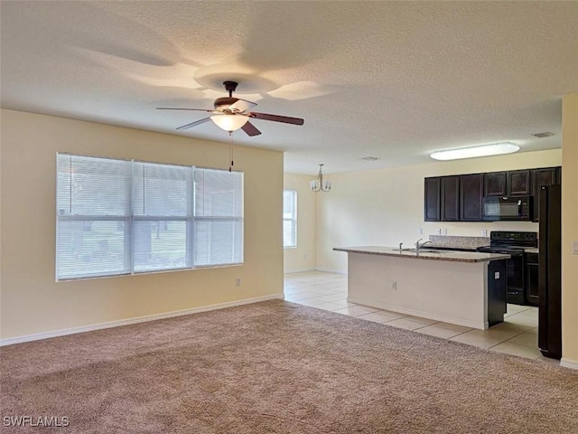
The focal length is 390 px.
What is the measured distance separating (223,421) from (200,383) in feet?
2.07

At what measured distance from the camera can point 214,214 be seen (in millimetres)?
5641

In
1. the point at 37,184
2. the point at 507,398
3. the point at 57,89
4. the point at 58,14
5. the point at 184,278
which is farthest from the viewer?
the point at 184,278

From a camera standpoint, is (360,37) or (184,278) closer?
(360,37)

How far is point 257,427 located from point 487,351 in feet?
8.56

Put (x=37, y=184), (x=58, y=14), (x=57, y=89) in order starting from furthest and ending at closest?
(x=37, y=184) > (x=57, y=89) > (x=58, y=14)

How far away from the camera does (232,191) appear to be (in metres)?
5.88

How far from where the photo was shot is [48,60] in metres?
2.78

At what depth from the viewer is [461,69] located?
2.92 metres

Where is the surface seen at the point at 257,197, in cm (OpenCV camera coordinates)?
(-49, -30, 616)

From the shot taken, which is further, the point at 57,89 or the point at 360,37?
the point at 57,89

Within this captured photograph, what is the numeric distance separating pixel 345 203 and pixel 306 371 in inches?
246

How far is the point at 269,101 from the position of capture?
3.77 m

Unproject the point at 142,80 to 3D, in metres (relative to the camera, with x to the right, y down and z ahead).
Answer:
(-1.19, -1.10, 3.19)

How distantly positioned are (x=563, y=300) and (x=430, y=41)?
263 cm

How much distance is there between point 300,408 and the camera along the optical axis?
271 cm

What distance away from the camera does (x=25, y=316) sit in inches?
163

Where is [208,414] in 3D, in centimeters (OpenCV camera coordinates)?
(-54, 131, 262)

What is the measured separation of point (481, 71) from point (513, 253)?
4.05 m

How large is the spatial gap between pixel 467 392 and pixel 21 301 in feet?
14.2

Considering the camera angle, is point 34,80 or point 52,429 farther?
point 34,80

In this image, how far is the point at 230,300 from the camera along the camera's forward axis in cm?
584

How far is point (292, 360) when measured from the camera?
3.62m
